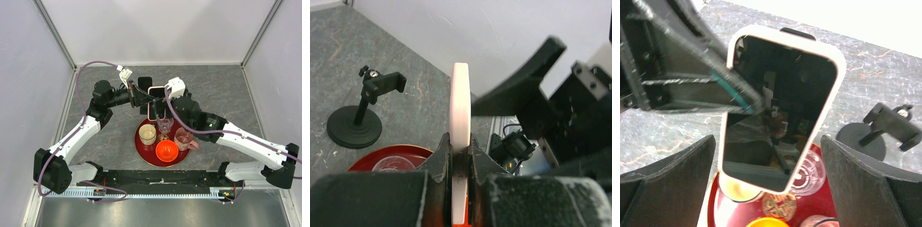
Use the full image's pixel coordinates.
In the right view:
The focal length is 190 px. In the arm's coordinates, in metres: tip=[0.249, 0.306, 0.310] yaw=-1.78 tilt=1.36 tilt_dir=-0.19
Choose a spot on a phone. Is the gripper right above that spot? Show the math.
Phone: at (780, 104)
Spot straight below the gripper: (768, 143)
Error right in the picture ≈ 0.011 m
Error up in the picture ≈ 0.019 m
Picture right, in the arm's axes = (cos(yaw), sin(yaw)) = (cos(-1.78), sin(-1.78)) = (-0.208, -0.978)
Picture up, in the arm's axes = (-sin(yaw), cos(yaw)) = (0.978, -0.208)
Move = error right × picture right + error up × picture up = 0.011 × (-0.208, -0.978) + 0.019 × (0.978, -0.208) = (0.016, -0.015) m
Goal = tip + move = (0.249, 0.306) + (0.016, -0.015) = (0.265, 0.291) m
Distance to move = √(0.016² + (-0.015)²) = 0.022 m
Lined up (within 0.02 m)? 0.022 ≥ 0.02, so no
